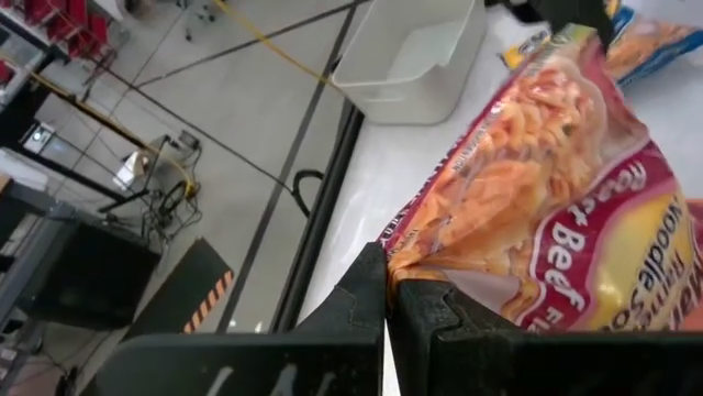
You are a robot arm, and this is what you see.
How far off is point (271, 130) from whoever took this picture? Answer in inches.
Point (271, 130) sits about 85.2 inches away.
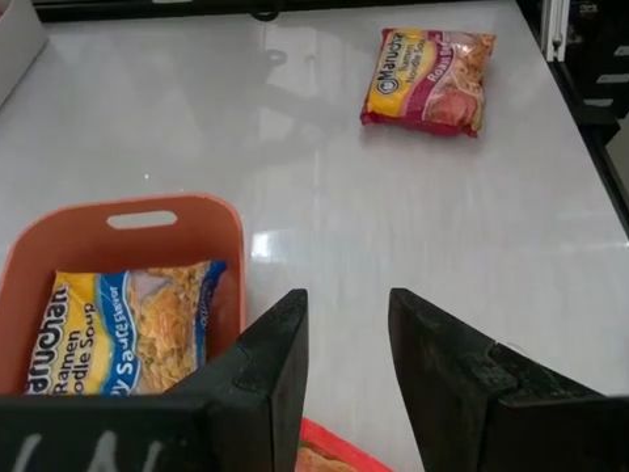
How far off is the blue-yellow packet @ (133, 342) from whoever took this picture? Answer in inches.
The blue-yellow packet @ (133, 342) sits about 9.2 inches away.
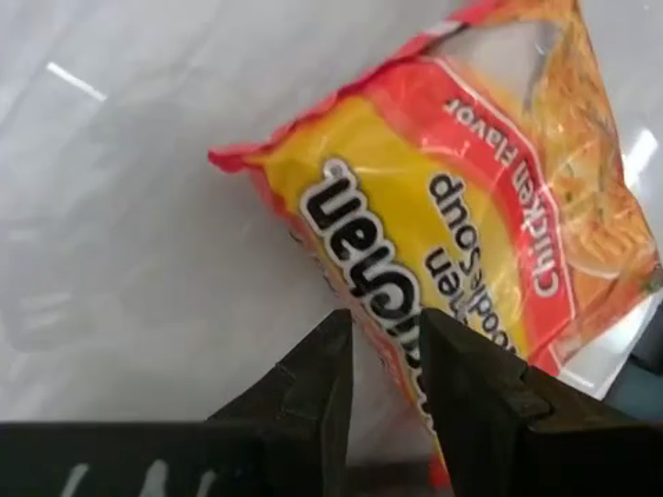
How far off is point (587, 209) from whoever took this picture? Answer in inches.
Point (587, 209) sits about 5.5 inches away.
